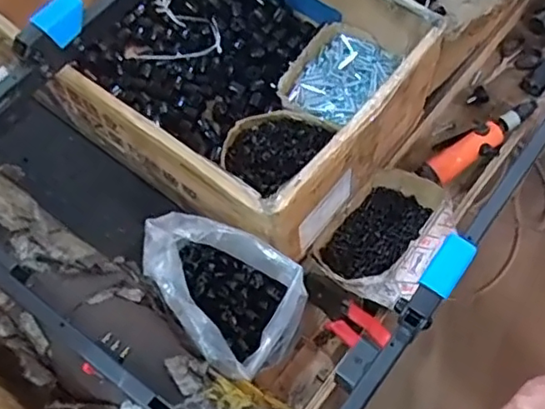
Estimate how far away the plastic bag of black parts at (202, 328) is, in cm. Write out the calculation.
Opposite edges: (224, 224), (224, 375)
True size: about 16.7 cm
Apparent size = 375 - 224 = 151 px
Focal length: about 600 px
Distance from the camera = focal length * true size / apparent size = 600 * 16.7 / 151 = 66.4 cm
